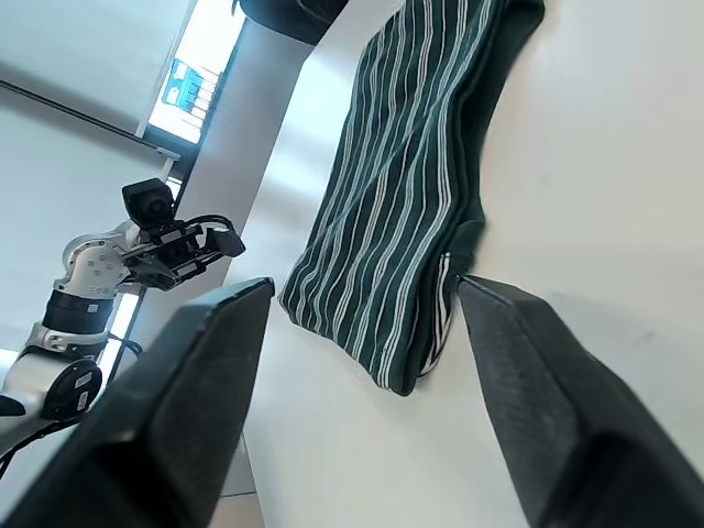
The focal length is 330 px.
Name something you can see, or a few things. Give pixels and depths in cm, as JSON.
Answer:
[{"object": "shirt", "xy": [406, 221], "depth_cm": 19.9}]

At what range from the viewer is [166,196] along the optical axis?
356 mm

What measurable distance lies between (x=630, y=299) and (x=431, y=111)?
6.13 inches

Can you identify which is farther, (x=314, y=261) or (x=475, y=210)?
(x=314, y=261)

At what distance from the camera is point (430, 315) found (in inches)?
6.42

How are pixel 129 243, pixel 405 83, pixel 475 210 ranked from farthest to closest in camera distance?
pixel 129 243
pixel 405 83
pixel 475 210

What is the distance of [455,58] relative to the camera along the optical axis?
212mm

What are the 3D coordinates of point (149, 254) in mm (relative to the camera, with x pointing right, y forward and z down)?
(-217, 349, -26)

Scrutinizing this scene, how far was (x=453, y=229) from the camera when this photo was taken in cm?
16.3

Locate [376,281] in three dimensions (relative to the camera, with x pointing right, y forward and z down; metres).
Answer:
(0.013, 0.206, 0.001)

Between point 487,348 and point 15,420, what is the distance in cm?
45.8

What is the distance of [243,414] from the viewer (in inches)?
3.16

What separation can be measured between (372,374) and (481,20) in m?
0.214

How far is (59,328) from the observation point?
36.5cm

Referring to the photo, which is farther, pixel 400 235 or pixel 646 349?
pixel 400 235

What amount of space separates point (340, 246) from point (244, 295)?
0.640ft

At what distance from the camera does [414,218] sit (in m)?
0.192

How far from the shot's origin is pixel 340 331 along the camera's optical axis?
0.231m
